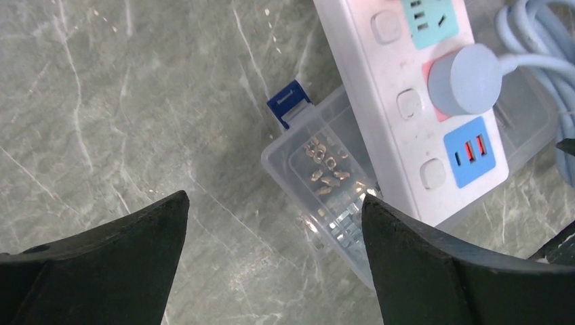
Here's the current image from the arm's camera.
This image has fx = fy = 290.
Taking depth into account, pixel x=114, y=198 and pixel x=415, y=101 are 21.9 cm apart.
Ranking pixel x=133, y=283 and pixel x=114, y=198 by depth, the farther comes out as pixel x=114, y=198.
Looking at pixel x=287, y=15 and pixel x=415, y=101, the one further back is pixel x=287, y=15.
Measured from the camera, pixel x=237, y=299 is 24.4 cm away.
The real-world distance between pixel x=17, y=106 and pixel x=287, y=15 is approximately 20.7 cm.
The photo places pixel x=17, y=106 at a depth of 20.6 cm.
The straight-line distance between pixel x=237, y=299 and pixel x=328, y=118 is 16.6 cm.
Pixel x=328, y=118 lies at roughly 19.7 cm from the camera.
